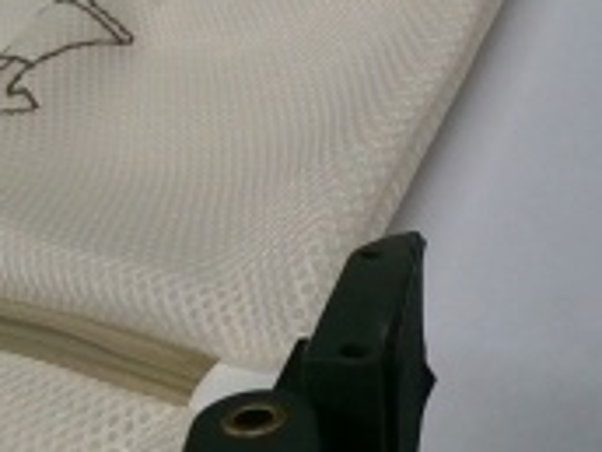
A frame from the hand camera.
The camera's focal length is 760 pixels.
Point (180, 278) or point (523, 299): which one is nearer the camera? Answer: Point (523, 299)
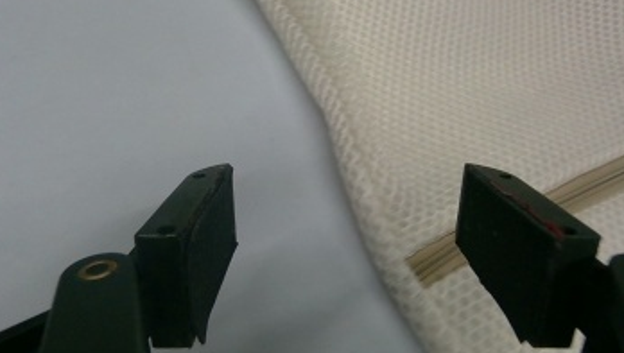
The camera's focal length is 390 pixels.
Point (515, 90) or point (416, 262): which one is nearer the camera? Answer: Point (416, 262)
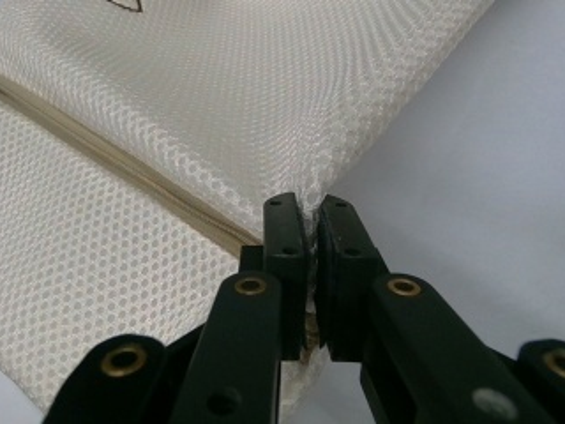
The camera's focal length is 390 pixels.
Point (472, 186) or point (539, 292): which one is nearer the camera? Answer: Point (539, 292)
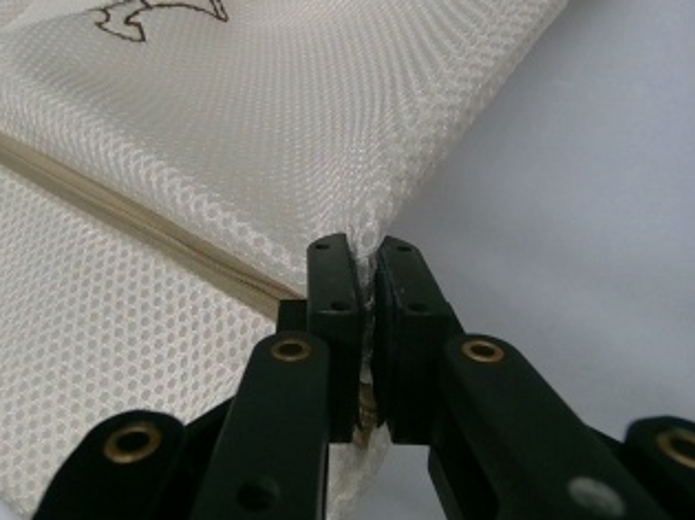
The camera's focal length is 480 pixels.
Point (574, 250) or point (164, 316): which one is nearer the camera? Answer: Point (164, 316)
